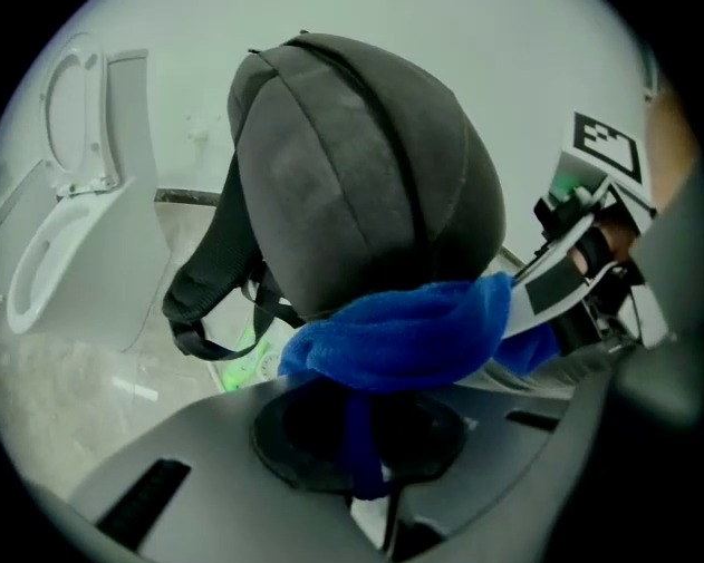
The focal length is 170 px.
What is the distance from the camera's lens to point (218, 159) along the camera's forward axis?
0.556 meters

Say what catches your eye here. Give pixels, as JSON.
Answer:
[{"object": "blue cloth", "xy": [403, 332]}]

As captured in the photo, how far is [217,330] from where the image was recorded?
44.4 cm

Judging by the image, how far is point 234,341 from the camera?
1.478ft

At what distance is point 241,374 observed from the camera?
0.410m

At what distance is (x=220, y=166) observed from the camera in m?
0.586

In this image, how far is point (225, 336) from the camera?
17.67 inches

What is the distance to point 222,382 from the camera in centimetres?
37.8
